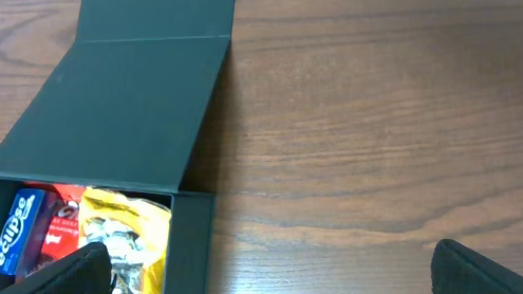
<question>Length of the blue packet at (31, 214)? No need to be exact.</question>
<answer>0.08 meters</answer>
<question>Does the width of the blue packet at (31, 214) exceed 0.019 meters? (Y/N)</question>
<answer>Y</answer>
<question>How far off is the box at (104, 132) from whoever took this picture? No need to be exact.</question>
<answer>0.31 meters</answer>
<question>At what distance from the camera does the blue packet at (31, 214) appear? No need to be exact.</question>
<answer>0.32 meters</answer>
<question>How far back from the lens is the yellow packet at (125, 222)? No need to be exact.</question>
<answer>0.29 meters</answer>
